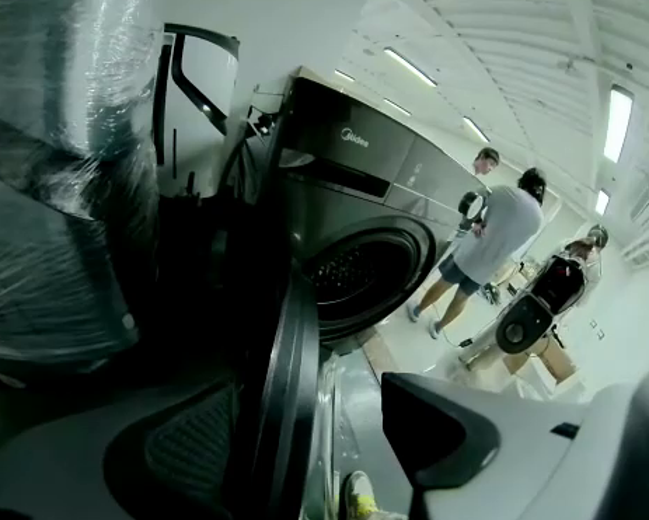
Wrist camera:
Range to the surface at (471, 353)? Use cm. around 169.4 cm
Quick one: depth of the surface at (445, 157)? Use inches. around 14.1 in
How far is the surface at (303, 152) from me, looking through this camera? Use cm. around 28.0 cm
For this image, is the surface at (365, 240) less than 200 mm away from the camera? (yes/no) no
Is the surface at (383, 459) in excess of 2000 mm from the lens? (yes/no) no
